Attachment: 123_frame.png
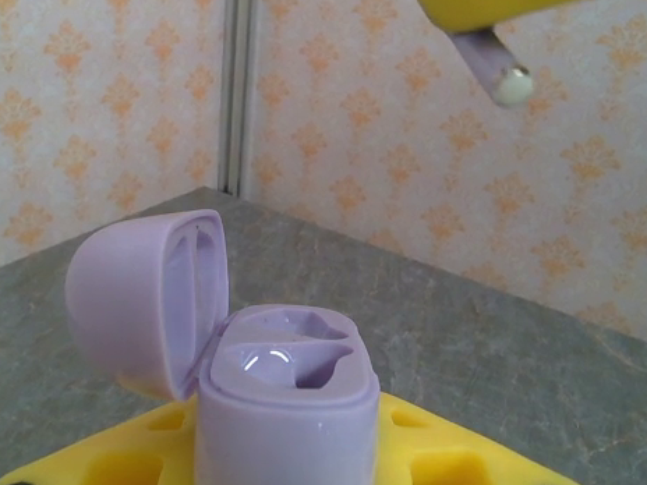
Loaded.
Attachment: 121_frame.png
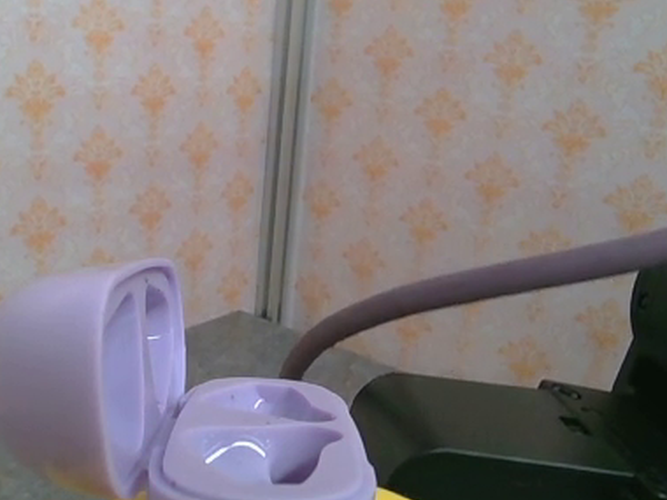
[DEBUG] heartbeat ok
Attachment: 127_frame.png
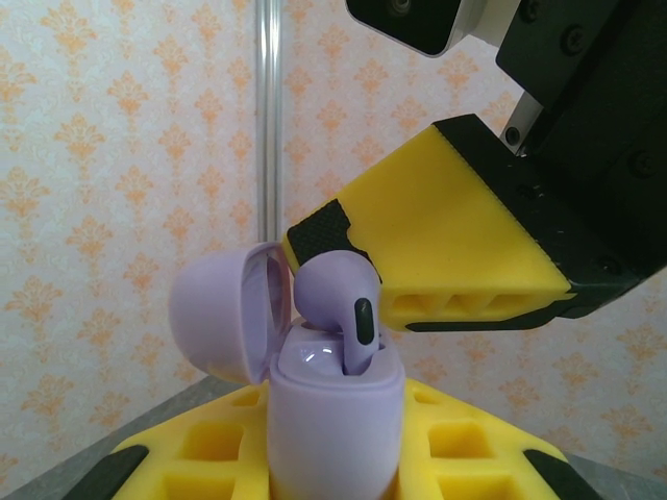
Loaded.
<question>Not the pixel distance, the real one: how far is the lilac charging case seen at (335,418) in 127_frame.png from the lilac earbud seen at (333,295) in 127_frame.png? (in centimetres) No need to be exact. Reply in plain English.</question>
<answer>Estimated: 2 cm.</answer>
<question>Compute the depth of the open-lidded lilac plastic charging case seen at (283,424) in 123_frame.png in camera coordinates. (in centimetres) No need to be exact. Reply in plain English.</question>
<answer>It's roughly 5 cm from the lens.</answer>
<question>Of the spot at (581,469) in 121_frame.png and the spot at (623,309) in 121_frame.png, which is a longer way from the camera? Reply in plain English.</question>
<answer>The spot at (623,309) in 121_frame.png.</answer>
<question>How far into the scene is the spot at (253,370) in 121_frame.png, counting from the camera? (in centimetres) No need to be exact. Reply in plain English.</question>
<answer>Somewhere near 74 cm.</answer>
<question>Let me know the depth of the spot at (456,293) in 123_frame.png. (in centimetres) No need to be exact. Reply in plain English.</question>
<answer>Somewhere near 64 cm.</answer>
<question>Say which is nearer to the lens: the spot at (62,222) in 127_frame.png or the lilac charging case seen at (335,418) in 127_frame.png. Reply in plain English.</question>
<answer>The lilac charging case seen at (335,418) in 127_frame.png is nearer.</answer>
